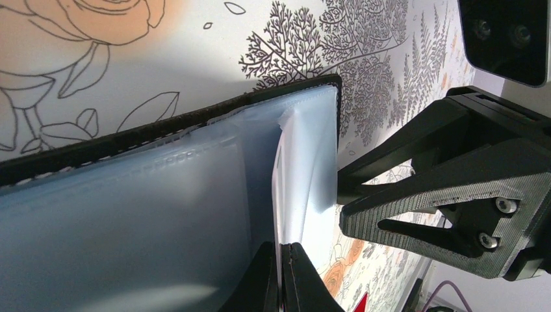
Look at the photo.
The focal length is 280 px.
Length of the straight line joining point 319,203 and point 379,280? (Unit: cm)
23.6cm

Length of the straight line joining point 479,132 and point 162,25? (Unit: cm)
14.5cm

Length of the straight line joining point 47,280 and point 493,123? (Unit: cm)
16.5cm

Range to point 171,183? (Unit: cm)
6.9cm

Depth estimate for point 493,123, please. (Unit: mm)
127mm

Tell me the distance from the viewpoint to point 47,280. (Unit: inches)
2.1in

